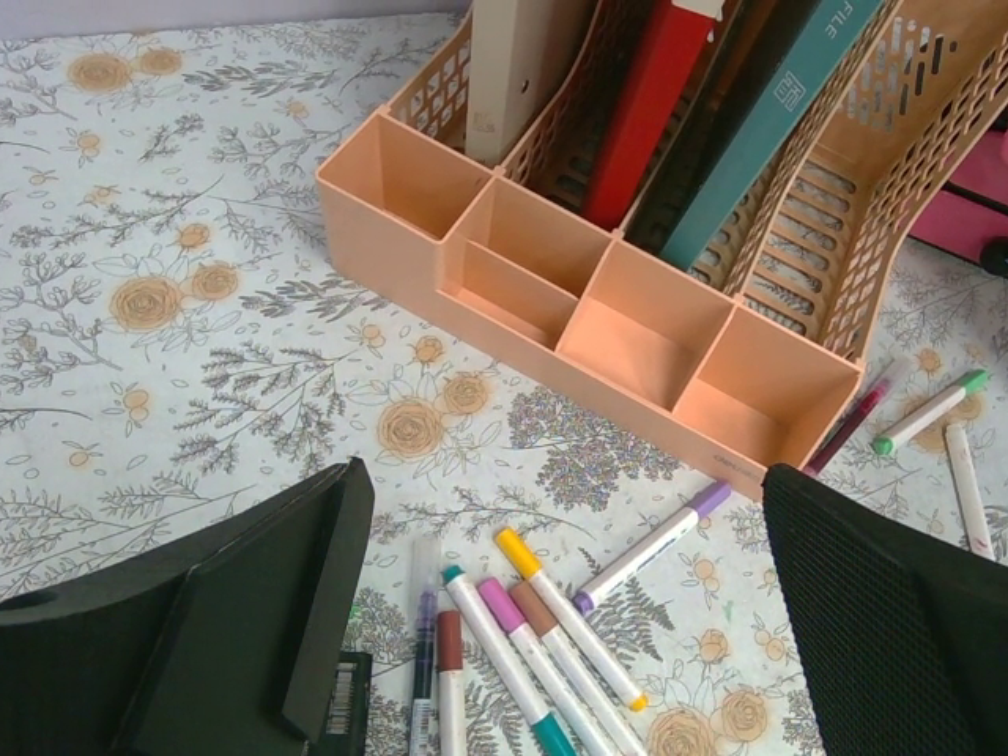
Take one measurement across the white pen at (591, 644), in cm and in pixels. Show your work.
Real size: about 12.2 cm
Endpoints: (501, 532), (643, 709)
Apparent size = sqrt((643 - 501)^2 + (709 - 532)^2) = 227 px
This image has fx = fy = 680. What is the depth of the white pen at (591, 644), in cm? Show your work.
Depth = focal length * real size / apparent size = 680 * 12.2 / 227 = 36.5 cm
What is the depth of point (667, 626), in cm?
39.2
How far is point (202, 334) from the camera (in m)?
0.414
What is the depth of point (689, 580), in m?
0.406
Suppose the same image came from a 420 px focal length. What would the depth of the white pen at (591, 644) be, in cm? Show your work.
Depth = focal length * real size / apparent size = 420 * 12.2 / 227 = 22.6 cm
